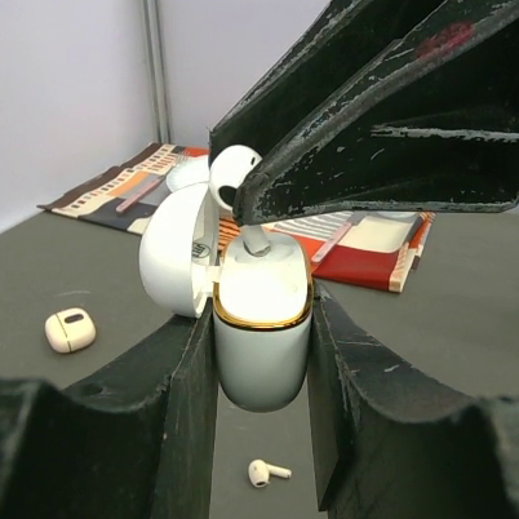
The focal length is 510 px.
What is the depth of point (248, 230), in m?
0.131
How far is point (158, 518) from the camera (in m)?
0.070
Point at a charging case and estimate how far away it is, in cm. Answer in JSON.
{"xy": [262, 293], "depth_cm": 11.4}
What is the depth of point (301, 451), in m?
0.408
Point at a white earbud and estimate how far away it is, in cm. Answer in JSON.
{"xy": [260, 471], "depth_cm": 37.6}
